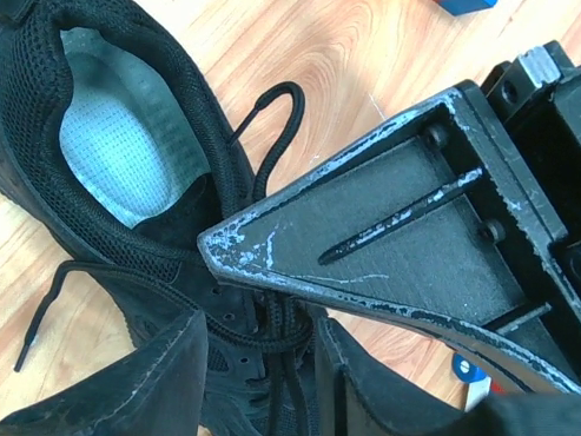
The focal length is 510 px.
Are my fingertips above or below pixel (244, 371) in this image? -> The fingertips appear above pixel (244, 371) in the image.
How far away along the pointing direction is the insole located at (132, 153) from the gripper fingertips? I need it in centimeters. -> 6.9 cm forward.
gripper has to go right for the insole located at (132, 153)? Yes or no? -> no
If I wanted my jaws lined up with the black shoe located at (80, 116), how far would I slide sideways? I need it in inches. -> About 2.6 in to the left, I think.
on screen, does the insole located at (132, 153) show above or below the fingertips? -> The insole located at (132, 153) appears above the fingertips in the photo.
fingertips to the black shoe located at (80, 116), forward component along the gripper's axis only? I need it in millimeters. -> 74 mm forward.
